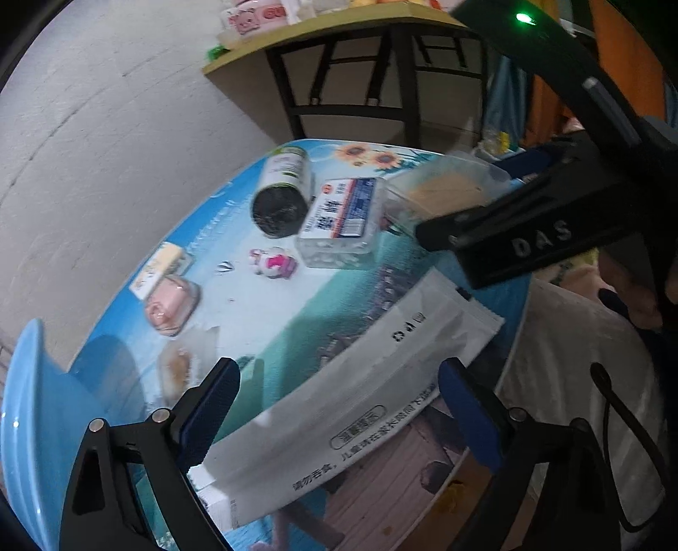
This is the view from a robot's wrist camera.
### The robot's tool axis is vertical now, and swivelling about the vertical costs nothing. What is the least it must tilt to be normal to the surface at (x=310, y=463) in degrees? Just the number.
6

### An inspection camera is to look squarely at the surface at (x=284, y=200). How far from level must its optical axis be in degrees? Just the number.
6

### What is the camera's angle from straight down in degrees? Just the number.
41

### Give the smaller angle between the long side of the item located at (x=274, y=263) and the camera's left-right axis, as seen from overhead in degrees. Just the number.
34

